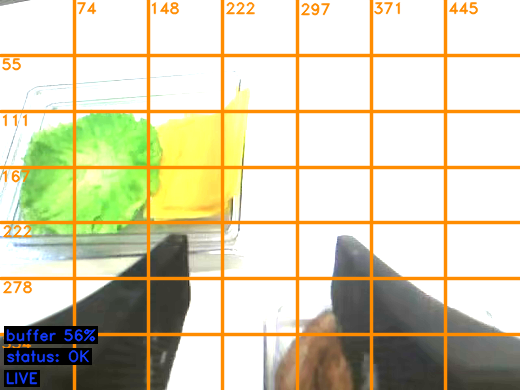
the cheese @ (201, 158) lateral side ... left
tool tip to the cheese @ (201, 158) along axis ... 20.0 cm
